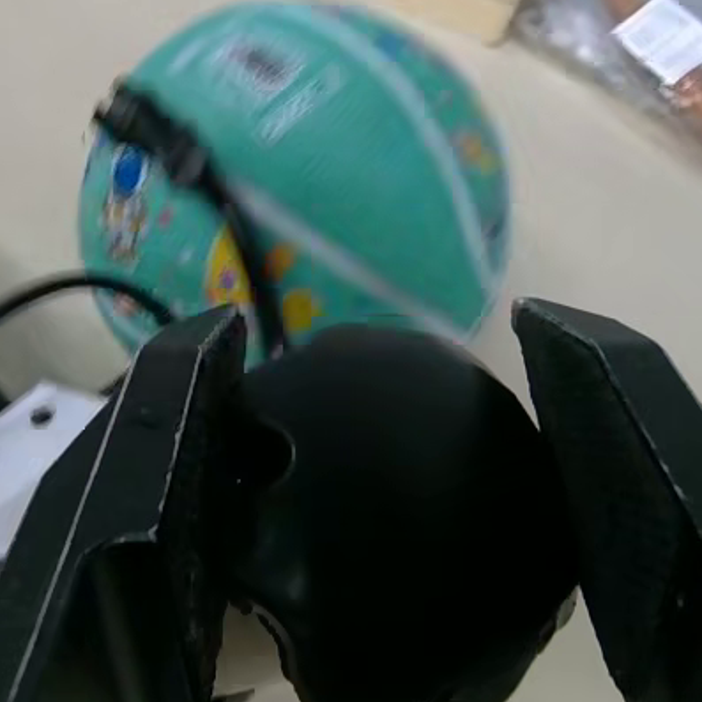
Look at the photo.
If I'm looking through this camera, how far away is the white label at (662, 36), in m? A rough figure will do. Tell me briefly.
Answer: In this image, the depth of the white label at (662, 36) is roughly 0.50 metres.
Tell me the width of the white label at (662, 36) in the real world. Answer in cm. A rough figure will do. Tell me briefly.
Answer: The estimated width of the white label at (662, 36) is 6 centimetres.
